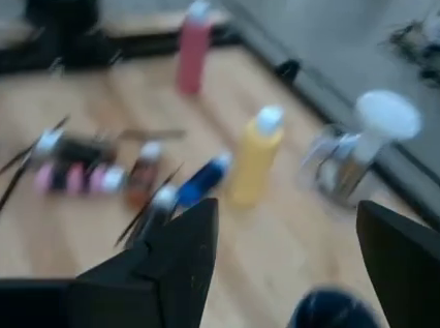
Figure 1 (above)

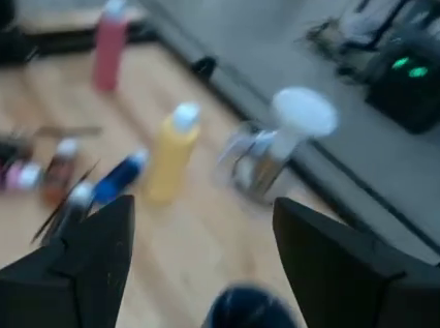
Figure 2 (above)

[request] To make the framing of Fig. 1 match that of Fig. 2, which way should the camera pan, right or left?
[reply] right
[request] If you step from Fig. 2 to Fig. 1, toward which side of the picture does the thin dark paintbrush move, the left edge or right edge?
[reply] right edge
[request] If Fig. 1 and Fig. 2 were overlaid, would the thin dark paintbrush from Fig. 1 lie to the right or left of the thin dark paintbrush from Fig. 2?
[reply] right
